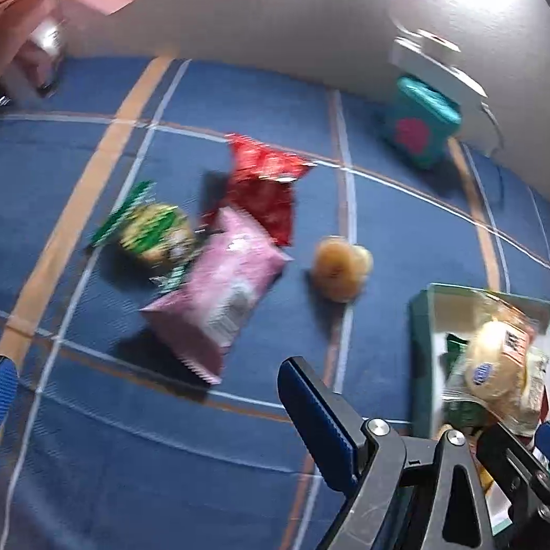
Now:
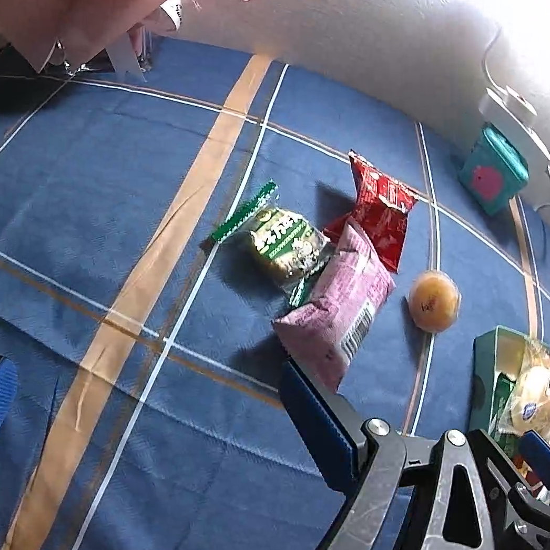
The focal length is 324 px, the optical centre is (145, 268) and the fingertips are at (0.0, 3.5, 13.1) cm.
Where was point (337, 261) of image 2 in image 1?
[206, 244]
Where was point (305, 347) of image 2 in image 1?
[174, 332]
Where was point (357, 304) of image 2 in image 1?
[224, 283]
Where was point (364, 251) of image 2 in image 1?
[237, 230]
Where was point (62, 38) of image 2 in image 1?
out of view
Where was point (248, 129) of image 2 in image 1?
[137, 133]
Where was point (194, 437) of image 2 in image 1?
[86, 423]
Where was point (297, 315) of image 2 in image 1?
[161, 301]
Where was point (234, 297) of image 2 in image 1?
[115, 293]
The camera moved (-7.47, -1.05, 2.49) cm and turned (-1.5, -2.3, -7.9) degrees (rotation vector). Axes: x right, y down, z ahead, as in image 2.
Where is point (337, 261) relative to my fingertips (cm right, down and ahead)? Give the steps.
Match in image 1: (206, 244)
Lens distortion: too large to triangulate
Estimated depth ≈ 18.7 cm
Right of the camera ≈ 12.7 cm
Down from the camera ≈ -0.4 cm
Offset = (right, down, depth) - fingertips = (12.7, -0.4, 18.7) - (0.0, 3.5, 13.1) = (12.7, -3.9, 5.6) cm
If I closed now, would that point be between the fingertips? no
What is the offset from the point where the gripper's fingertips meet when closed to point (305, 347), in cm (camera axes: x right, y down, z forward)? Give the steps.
Match in image 1: (174, 332)
Lens distortion: too large to triangulate
Estimated depth ≈ 17.1 cm
Right of the camera ≈ 9.4 cm
Down from the camera ≈ 4.7 cm
Offset = (right, down, depth) - fingertips = (9.4, 4.7, 17.1) - (0.0, 3.5, 13.1) = (9.4, 1.2, 4.0) cm
If I closed now, would that point be between the fingertips? no
